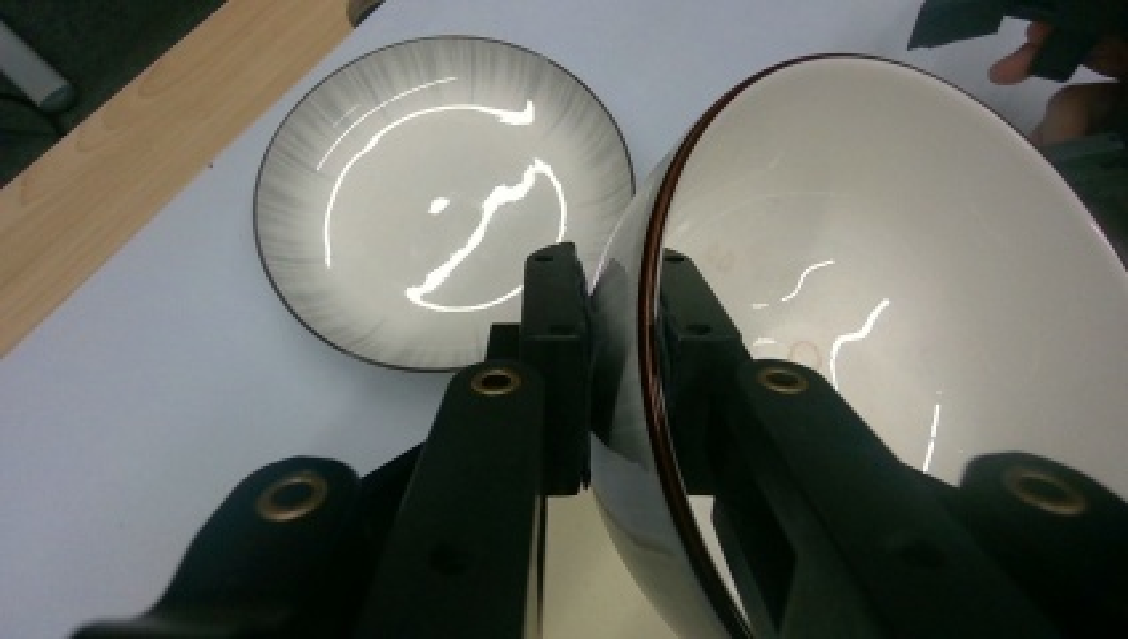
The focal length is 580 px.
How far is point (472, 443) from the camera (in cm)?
6.4
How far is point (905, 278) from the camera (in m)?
0.131
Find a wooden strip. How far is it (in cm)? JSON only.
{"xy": [110, 174], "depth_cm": 33.2}
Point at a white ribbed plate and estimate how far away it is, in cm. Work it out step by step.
Position in the image: (448, 163)
Edges: (288, 308), (578, 82)
Span in pixels = √((578 - 288)² + (308 - 82)²) = 368 px
Real span ≈ 18.0 cm
Depth = focal length · real span / span in pixels = 580 · 18.0 / 368 = 28.4 cm
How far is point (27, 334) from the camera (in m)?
0.303
